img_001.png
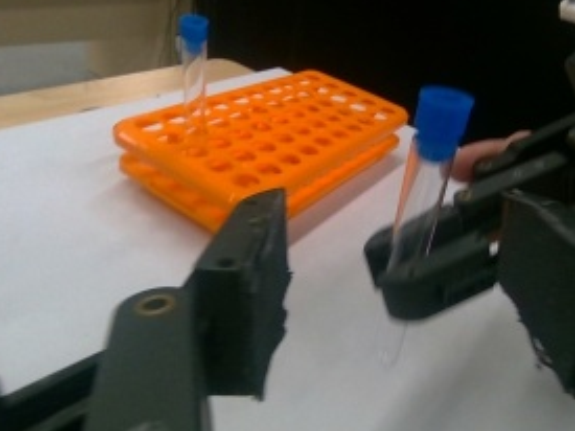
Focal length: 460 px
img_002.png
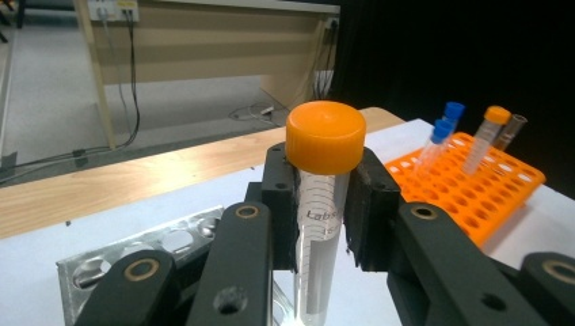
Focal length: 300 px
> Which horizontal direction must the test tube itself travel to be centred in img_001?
right
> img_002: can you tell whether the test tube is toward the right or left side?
right
